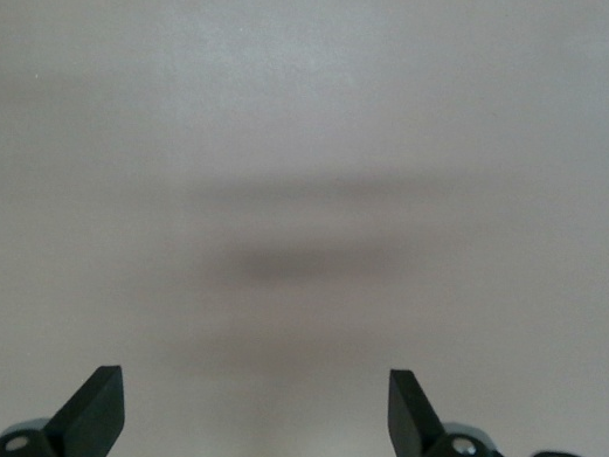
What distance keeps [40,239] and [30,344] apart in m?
0.146

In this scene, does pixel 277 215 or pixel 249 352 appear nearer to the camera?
pixel 277 215

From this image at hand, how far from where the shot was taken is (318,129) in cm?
52.5

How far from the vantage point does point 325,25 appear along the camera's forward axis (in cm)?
49.7

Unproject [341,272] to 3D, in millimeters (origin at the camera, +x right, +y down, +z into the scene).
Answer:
(46, 55, 569)

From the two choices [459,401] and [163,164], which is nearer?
[163,164]

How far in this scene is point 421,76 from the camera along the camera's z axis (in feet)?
1.686

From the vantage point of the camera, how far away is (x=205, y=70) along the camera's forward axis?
505 millimetres

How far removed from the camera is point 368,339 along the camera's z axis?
59.3 cm

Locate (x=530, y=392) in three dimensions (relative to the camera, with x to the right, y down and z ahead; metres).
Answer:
(0.302, 0.219, 0.619)

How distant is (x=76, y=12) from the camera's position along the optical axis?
485 millimetres

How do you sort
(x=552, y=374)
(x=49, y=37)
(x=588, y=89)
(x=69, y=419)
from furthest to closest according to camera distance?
(x=552, y=374)
(x=588, y=89)
(x=49, y=37)
(x=69, y=419)

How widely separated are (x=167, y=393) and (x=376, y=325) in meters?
0.292

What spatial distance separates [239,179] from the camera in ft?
1.760

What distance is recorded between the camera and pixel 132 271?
1.839 ft

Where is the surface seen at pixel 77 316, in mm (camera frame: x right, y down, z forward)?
(-291, 112, 573)

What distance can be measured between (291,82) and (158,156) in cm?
17.8

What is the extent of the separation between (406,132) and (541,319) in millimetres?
303

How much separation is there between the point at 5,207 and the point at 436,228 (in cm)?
52.7

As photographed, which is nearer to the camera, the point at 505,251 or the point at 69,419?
the point at 69,419

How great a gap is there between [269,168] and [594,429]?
56.8cm

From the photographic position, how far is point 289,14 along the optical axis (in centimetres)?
49.3

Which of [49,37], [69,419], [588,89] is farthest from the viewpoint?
[588,89]
